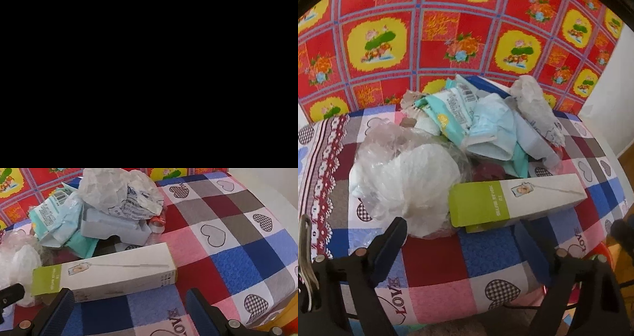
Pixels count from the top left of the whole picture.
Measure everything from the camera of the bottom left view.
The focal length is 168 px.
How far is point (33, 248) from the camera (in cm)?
27.2
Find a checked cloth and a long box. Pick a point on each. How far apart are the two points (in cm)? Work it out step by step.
Checked cloth: at (233, 258), depth ≈ 24.8 cm
Long box: at (103, 277), depth ≈ 22.6 cm
Difference across the image ≈ 21.6 cm
Depth difference = 24.8 - 22.6 = 2.2 cm
Distance = √(difference across the image² + depth difference²) = √(21.6² + 2.2²) = 21.7 cm
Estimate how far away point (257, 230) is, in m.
0.277
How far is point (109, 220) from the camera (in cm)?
26.0
